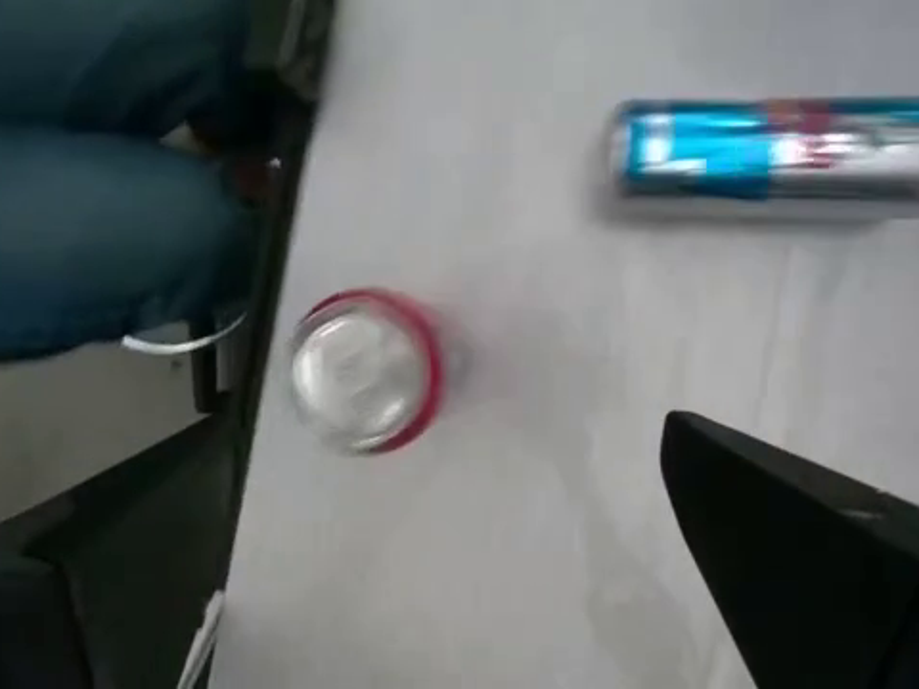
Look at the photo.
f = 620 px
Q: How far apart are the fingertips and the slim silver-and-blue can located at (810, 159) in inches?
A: 9.5
